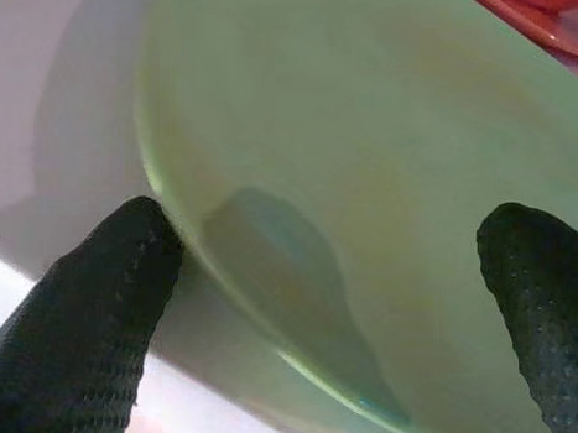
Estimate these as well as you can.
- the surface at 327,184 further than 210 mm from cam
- nope
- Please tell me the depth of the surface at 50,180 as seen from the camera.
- about 106 mm
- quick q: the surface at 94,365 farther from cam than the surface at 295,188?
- nope
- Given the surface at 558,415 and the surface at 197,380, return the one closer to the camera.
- the surface at 558,415
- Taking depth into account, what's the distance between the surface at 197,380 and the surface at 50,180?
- about 53 mm
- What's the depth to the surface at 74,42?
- about 130 mm
